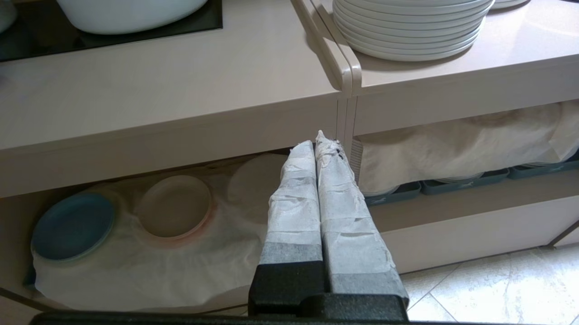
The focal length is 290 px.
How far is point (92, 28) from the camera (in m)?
0.579
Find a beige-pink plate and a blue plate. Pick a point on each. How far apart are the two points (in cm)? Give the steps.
Beige-pink plate: pixel (174, 205), depth ≈ 80.2 cm
Blue plate: pixel (72, 226), depth ≈ 77.8 cm
Gap in the image plane ≈ 27.4 cm
Depth gap = 80.2 - 77.8 = 2.4 cm
Straight-line distance = sqrt(gap in the image plane^2 + depth gap^2) = sqrt(27.4^2 + 2.4^2) = 27.5 cm
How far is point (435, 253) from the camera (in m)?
0.952
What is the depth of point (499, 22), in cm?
51.0
